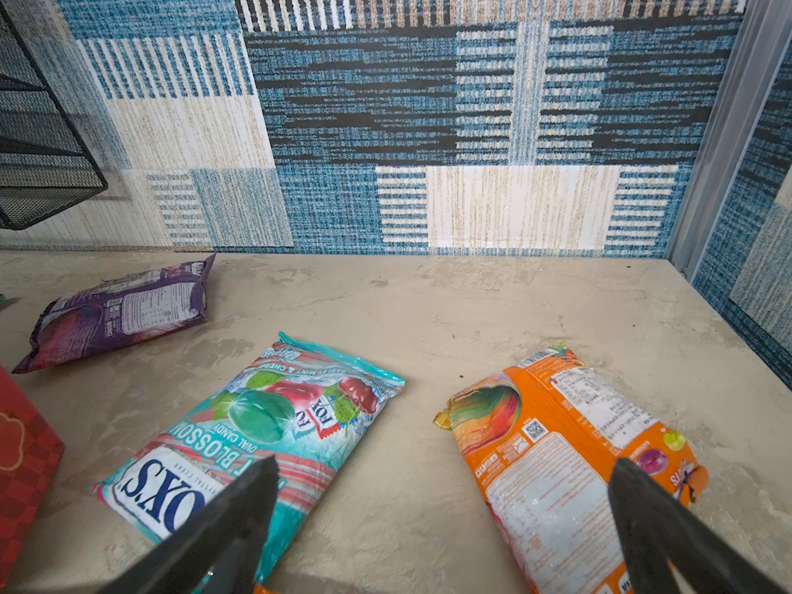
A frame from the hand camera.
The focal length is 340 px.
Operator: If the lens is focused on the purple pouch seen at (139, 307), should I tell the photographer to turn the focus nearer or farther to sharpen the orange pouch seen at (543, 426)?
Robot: nearer
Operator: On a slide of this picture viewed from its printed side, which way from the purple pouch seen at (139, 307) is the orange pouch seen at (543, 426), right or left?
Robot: right
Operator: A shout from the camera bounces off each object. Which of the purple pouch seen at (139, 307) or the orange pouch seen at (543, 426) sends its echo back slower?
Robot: the purple pouch
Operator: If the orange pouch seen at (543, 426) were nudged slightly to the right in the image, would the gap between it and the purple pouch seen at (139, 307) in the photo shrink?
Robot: no
